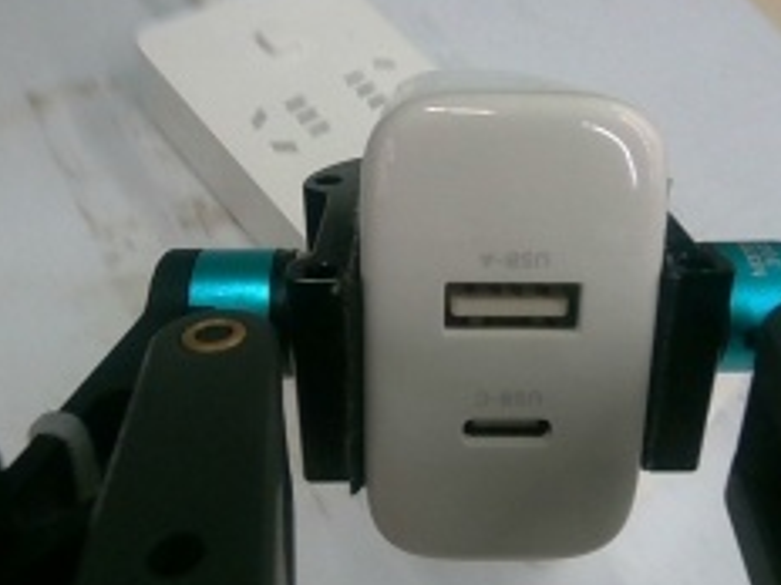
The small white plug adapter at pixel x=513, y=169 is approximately 3cm in width.
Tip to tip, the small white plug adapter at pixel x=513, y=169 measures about 6cm.
